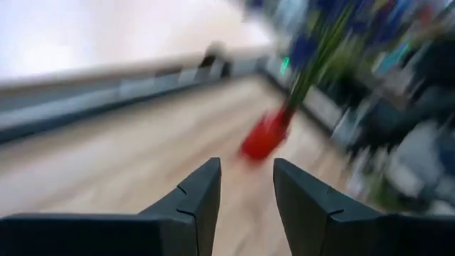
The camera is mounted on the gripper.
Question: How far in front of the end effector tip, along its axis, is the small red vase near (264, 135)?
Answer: Approximately 27.9 centimetres

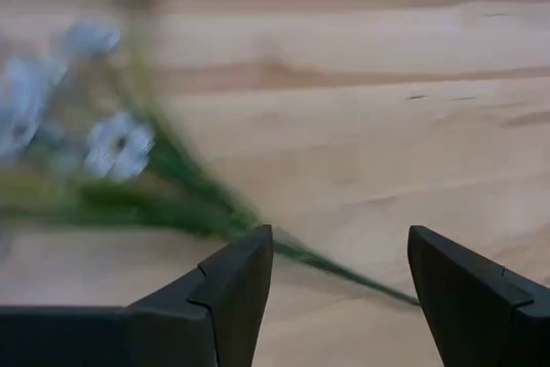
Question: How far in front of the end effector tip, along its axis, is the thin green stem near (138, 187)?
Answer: Approximately 8.9 centimetres

